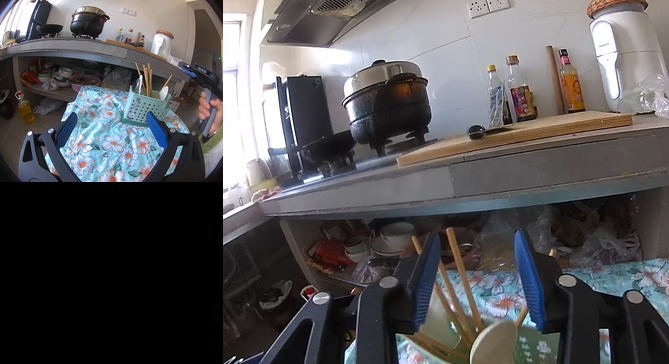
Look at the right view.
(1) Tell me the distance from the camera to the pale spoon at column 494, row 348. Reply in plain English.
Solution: Its depth is about 15.8 cm.
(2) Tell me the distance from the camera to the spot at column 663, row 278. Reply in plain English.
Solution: Its depth is about 26.1 cm.
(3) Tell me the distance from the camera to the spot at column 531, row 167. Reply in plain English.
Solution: Its depth is about 33.0 cm.
